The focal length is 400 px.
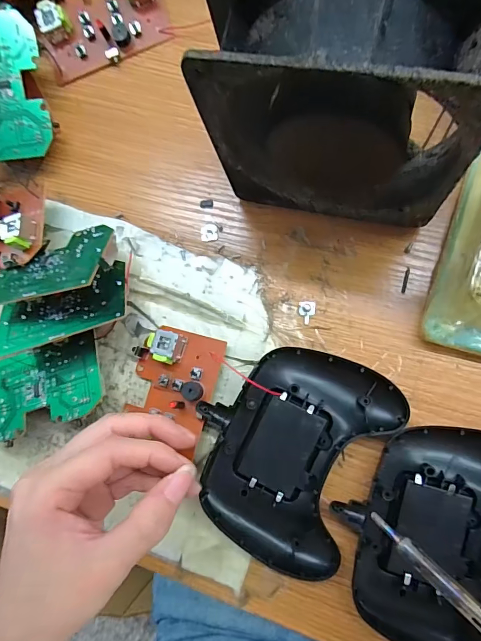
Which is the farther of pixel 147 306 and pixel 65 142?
pixel 65 142

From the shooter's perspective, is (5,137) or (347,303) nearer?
(347,303)

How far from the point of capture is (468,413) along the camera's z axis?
0.23 metres

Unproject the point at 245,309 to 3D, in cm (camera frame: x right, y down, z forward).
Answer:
(0.3, -0.7, 25.7)

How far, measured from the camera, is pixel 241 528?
225 mm

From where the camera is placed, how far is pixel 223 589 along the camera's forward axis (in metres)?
0.23

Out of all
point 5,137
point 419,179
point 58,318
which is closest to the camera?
point 419,179

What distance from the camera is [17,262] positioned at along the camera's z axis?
0.26 m

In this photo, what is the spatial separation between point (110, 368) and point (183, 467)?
4.19 inches

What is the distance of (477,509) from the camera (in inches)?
8.37

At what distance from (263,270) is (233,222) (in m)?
0.04

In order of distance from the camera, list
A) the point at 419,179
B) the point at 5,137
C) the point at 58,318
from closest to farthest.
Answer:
the point at 419,179
the point at 58,318
the point at 5,137

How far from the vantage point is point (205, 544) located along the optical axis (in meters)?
0.24

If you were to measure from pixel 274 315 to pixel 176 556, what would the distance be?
0.16m

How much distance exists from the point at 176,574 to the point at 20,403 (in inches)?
5.82

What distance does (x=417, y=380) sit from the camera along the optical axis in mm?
236

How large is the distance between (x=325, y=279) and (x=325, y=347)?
4.3cm

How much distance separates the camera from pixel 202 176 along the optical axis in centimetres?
28.0

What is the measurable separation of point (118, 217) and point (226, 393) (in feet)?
0.47

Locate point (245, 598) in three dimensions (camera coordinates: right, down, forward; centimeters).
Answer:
(0.3, 17.2, 23.3)

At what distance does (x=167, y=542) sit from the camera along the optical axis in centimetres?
24.1

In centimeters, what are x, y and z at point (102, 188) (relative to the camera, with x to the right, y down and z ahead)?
(-9.9, -9.4, 29.1)
